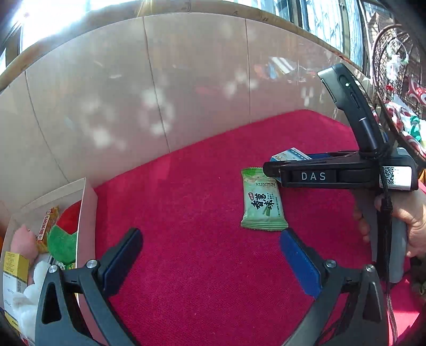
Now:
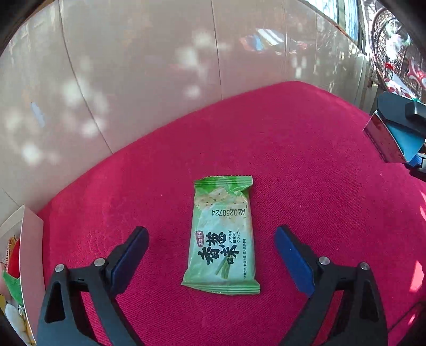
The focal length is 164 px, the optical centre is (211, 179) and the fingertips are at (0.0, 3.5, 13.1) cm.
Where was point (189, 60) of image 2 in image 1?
[227, 84]
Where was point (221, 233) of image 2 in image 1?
[263, 194]
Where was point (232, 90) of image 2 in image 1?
[255, 113]
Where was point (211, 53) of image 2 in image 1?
[242, 82]
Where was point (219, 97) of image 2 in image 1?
[248, 120]
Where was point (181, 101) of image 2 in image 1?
[222, 118]
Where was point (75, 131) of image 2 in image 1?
[146, 128]
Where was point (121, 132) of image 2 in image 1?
[179, 136]
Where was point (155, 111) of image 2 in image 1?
[205, 124]
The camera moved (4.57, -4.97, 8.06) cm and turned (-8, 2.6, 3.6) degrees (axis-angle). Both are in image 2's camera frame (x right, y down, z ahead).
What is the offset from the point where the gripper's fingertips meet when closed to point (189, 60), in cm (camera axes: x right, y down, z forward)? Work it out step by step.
In image 1: (227, 84)
Lens distortion: too large to triangulate
Depth ≈ 18.3 cm
Right of the camera ≈ -3.0 cm
Down from the camera ≈ -16.7 cm
Offset = (right, down, depth) - fingertips = (-3.0, -16.7, 18.3) - (0.0, 3.5, 13.1) = (-3.0, -20.2, 5.2) cm
Between the fingers? no
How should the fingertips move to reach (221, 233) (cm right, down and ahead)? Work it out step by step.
In image 1: (263, 194)
Lens distortion: small
With the camera's turn undone = (263, 194) rotated by (8, -2.6, -3.6) degrees = (255, 168)
Disparity in y = 168 - 233 = -65 px
Pixels from centre = 168 - 179 = -11 px
Depth = (focal length · move down - pixels from centre · move ahead) / disparity = (164 · (-4.97) - (-11) · 8.06) / (-65) = (-815.08 - (-88.66)) / (-65) = -726.42 / (-65) = 11.2 cm
Right of the camera ≈ 0.8 cm
Down from the camera ≈ 3.8 cm
Offset = (right, down, depth) - fingertips = (0.8, 3.8, 11.2) - (0.0, 3.5, 13.1) = (0.8, 0.3, -1.9) cm
Between the fingers? yes
